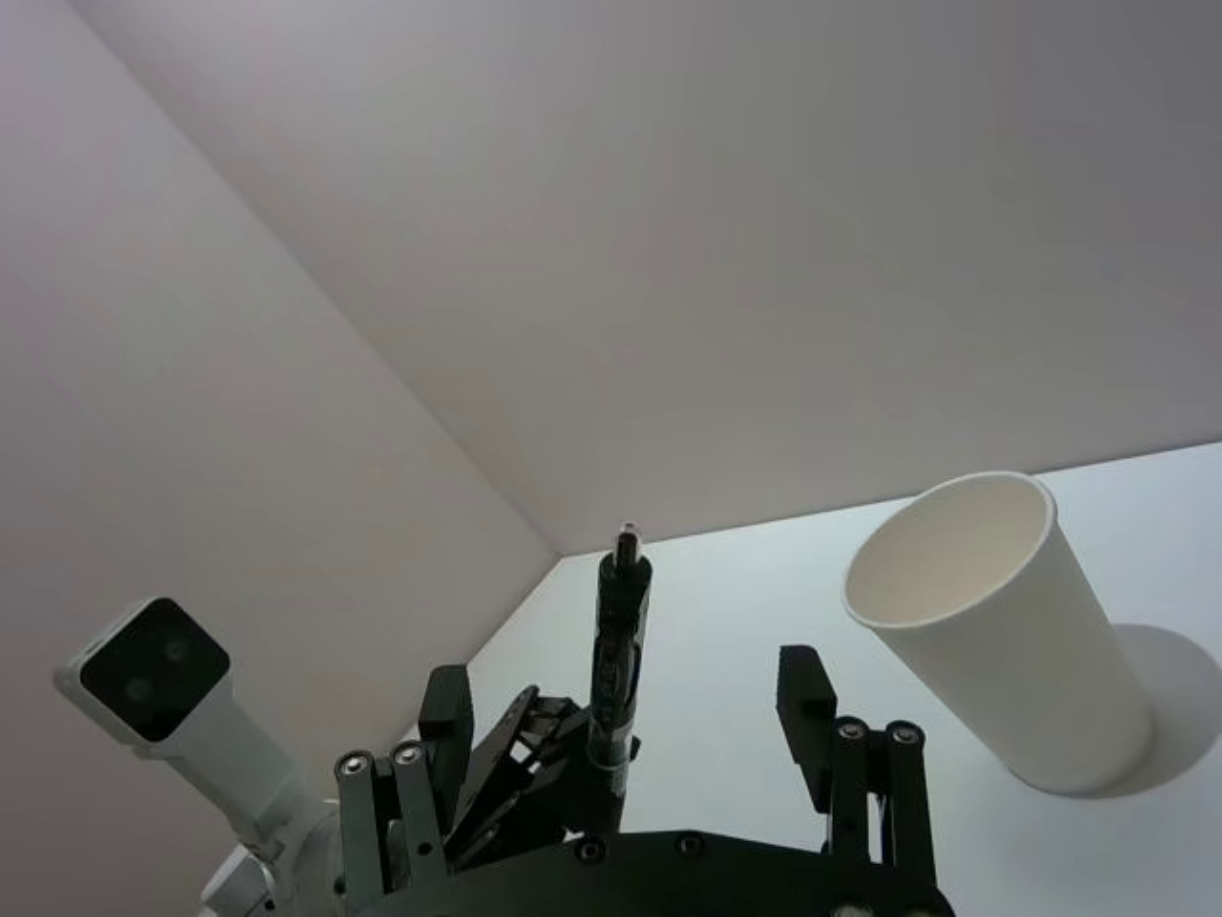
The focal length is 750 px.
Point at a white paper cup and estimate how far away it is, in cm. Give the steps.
Pixel: (1005, 640)
Edge pixels: (949, 704), (1081, 572)
Span in the image = √((1081 − 949)² + (704 − 572)²) = 187 px
Real span ≈ 7.1 cm
Distance = focal length × real span / span in the image = 750 × 7.1 / 187 = 28.5 cm
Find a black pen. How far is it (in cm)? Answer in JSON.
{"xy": [613, 629], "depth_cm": 16.6}
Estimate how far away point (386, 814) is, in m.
0.14
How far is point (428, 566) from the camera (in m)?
0.89
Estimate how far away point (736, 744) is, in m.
0.49
